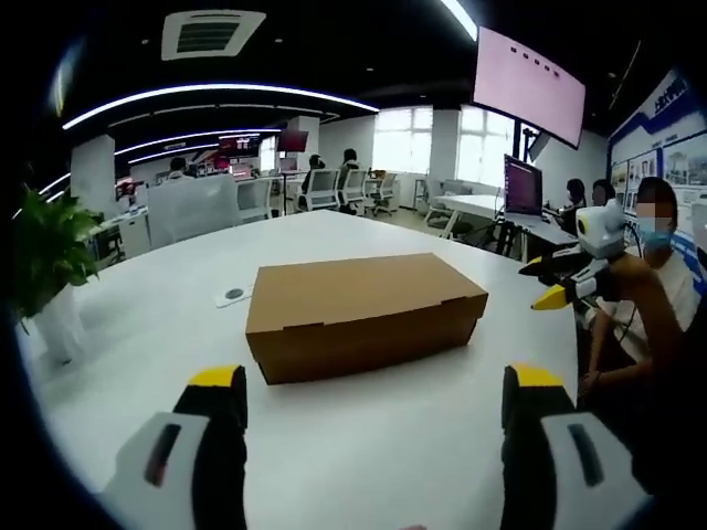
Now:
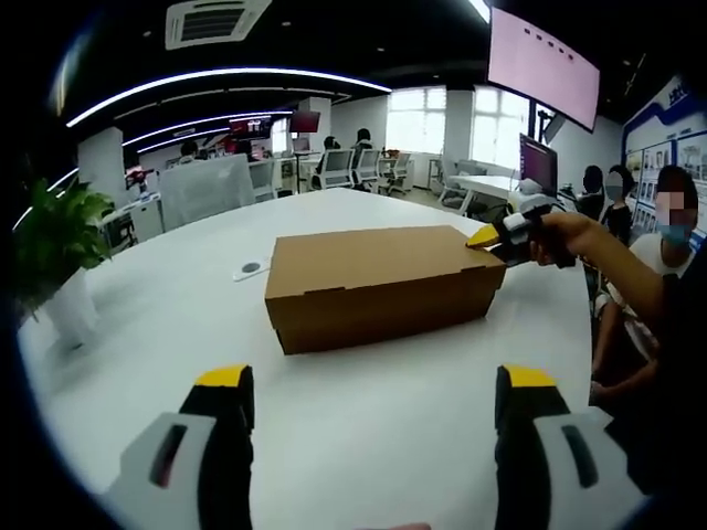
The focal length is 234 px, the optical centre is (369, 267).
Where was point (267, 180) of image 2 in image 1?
[254, 200]
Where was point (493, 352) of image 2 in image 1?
[479, 376]
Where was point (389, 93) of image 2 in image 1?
[376, 113]
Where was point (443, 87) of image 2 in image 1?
[430, 107]
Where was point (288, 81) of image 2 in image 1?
[278, 98]
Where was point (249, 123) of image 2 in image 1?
[238, 140]
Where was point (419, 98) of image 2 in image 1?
[405, 118]
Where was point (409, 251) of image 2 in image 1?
[390, 282]
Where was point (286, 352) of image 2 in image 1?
[269, 383]
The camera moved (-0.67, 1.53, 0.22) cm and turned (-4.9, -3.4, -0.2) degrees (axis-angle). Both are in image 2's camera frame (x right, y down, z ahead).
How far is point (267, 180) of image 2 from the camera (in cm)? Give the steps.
In image 1: (254, 200)
Lens distortion: too large to triangulate
Depth by eye ≈ 214.2 cm
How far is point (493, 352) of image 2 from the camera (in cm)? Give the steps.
In image 1: (479, 376)
Lens distortion: too large to triangulate
Depth by eye ≈ 26.1 cm
